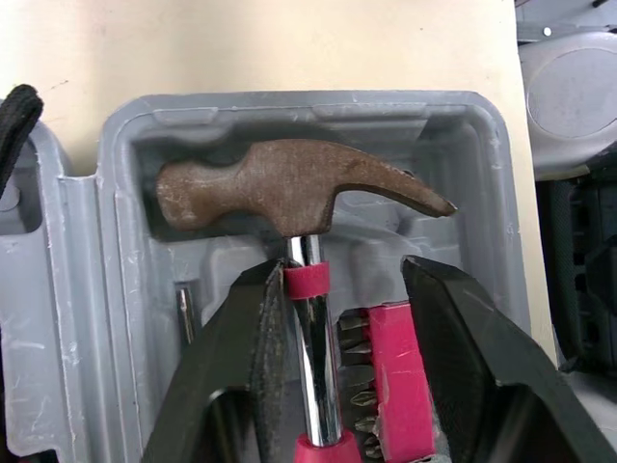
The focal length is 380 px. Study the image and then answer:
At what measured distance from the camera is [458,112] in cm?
11.5

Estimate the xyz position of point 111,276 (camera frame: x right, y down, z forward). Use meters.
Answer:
(-0.051, 0.011, 0.096)

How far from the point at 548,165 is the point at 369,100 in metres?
0.220

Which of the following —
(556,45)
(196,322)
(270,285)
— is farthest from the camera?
(556,45)

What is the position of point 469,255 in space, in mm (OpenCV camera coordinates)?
(52, 7, 126)

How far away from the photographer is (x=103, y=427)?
3.64 inches

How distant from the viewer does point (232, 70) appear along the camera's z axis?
4.69 inches

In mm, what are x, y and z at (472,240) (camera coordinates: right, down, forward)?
(53, 3, 125)

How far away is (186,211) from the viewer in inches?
4.02

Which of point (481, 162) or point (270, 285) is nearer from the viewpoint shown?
point (270, 285)

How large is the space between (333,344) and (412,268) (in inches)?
1.30

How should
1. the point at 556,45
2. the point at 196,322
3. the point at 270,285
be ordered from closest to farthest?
the point at 270,285 < the point at 196,322 < the point at 556,45

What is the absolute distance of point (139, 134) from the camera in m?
0.097

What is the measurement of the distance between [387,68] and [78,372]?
0.425ft

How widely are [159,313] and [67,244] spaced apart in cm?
2.9

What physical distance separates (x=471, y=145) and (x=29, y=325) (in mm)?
133

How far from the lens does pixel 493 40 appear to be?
0.141 metres

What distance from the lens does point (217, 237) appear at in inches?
4.26

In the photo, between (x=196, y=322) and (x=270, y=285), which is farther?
(x=196, y=322)

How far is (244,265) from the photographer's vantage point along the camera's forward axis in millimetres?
109

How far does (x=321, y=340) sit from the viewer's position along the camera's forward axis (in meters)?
0.104

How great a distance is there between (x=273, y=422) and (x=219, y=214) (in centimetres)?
5.6

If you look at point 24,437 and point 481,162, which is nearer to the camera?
point 24,437
